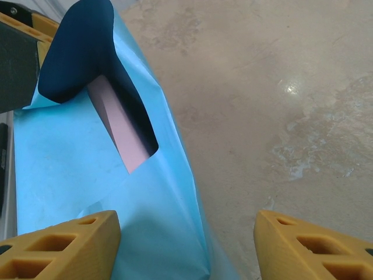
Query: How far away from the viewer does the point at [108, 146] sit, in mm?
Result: 126 mm
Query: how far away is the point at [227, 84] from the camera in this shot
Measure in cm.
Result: 31.6 cm
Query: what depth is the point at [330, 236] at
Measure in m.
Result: 0.070 m
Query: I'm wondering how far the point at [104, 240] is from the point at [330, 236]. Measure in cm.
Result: 7.4 cm
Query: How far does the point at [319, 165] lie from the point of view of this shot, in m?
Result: 0.223 m
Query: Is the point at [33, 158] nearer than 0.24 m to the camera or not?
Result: yes
